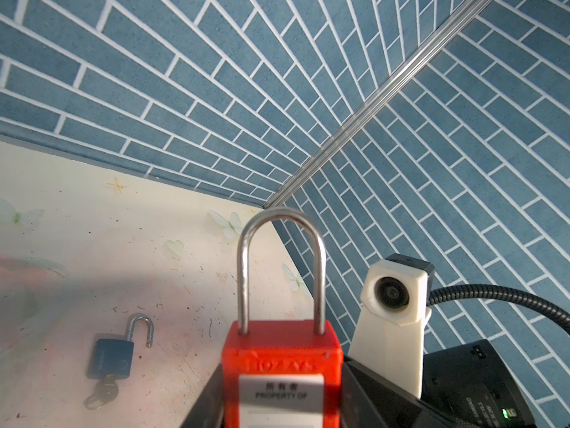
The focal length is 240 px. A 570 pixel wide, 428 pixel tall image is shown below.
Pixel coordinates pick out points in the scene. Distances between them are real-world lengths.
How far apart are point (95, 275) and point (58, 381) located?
0.115m

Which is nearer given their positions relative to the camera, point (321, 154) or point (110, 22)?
point (110, 22)

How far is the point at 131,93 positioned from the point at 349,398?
0.469 metres

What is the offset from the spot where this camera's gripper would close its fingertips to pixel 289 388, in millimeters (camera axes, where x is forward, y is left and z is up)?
(-18, -5, 7)

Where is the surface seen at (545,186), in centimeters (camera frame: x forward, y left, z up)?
(52.7, -54.9, 5.3)

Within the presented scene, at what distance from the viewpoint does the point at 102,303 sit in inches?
11.05

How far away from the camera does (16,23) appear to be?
277mm

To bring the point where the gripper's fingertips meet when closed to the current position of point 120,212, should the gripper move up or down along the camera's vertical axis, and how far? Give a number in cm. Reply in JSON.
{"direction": "up", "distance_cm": 6.0}

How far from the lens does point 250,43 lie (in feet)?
1.397

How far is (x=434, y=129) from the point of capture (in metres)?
0.648

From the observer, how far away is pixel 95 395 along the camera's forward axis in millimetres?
222

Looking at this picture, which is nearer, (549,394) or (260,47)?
(260,47)

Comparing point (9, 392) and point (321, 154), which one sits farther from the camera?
point (321, 154)

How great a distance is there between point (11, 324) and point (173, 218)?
266mm

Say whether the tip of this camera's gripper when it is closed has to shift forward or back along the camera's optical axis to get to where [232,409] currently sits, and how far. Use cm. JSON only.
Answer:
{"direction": "back", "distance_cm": 1.8}

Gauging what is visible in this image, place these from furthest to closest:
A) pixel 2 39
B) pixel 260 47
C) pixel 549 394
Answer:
pixel 549 394
pixel 260 47
pixel 2 39

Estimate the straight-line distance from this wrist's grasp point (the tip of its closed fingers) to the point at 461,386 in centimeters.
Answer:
17.8

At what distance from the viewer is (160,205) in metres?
0.456

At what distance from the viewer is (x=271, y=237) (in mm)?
722

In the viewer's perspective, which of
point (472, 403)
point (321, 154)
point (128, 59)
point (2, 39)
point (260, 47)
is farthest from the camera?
point (321, 154)

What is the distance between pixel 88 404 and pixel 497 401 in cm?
35.2

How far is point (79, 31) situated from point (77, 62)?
0.120 feet

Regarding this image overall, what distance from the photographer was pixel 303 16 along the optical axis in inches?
17.35

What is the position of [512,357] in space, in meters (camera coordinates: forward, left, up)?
(0.508, -0.492, -0.290)

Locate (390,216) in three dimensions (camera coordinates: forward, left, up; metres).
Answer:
(0.671, -0.289, -0.010)

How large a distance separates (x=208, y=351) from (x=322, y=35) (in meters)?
0.560

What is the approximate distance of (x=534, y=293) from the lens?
1.666 ft
